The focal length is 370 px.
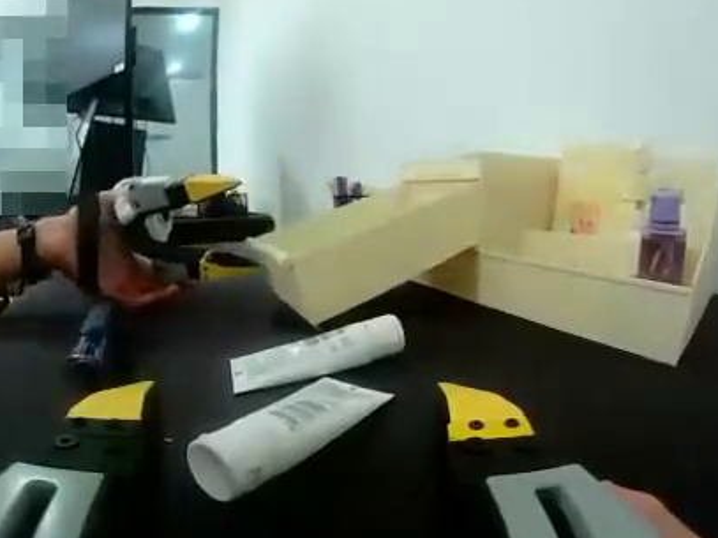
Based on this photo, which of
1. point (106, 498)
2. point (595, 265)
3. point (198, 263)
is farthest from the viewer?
point (198, 263)

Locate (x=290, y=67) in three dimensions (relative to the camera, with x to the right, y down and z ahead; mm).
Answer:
(-232, -719, 1187)

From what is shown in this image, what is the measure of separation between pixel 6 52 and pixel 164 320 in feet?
8.366

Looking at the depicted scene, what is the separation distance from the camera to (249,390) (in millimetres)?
206

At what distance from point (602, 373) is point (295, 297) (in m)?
0.234

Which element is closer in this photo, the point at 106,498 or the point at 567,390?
the point at 106,498

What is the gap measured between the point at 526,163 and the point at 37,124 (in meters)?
2.365

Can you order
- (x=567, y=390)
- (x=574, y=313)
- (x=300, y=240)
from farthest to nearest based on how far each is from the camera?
(x=300, y=240) > (x=574, y=313) > (x=567, y=390)

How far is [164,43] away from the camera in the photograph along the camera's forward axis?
2.029 m

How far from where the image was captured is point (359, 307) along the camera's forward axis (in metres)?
0.364

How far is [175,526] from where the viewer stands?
0.101 m

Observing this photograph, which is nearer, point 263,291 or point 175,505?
point 175,505

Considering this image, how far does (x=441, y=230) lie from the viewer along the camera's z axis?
32.5cm

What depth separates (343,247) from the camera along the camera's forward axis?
282mm

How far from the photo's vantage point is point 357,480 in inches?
5.47

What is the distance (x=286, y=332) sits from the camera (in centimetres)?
30.2

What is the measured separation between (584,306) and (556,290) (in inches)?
1.18

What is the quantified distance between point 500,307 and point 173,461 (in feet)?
0.967

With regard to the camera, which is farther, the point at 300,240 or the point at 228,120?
the point at 228,120

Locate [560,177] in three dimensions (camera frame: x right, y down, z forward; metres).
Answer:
(0.240, -0.097, 0.386)

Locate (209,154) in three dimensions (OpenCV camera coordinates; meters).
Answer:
(-1.037, -0.791, 2.368)

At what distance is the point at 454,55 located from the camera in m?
0.578

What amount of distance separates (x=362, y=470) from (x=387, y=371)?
0.314 ft
